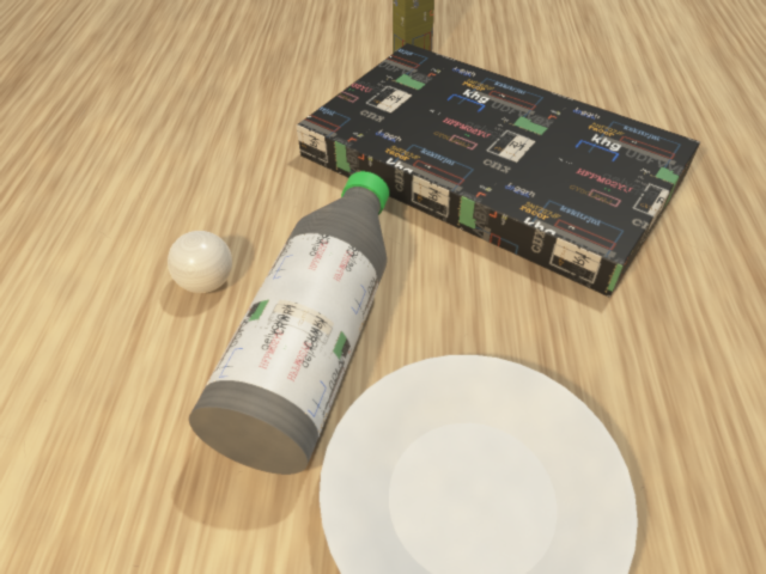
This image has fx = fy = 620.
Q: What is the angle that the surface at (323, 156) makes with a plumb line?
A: 0°.
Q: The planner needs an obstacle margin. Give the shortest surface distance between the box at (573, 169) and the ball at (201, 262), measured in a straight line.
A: 0.118 meters.
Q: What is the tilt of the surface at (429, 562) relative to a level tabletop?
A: 1°.
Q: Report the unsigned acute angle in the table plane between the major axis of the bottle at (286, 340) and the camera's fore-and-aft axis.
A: 18°.
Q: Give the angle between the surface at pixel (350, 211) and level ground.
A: 26°.
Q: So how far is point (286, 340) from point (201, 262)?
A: 0.106 meters.
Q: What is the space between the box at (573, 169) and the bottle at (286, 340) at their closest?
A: 0.026 meters.
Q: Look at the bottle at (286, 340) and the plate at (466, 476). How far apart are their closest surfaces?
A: 0.006 meters.
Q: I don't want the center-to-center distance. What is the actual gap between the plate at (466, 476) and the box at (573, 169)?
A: 0.091 meters.
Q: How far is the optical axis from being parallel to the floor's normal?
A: 41°.
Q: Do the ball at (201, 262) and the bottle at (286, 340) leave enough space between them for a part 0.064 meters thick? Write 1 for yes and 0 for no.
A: 0
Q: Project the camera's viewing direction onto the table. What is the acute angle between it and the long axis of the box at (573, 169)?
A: 53°.
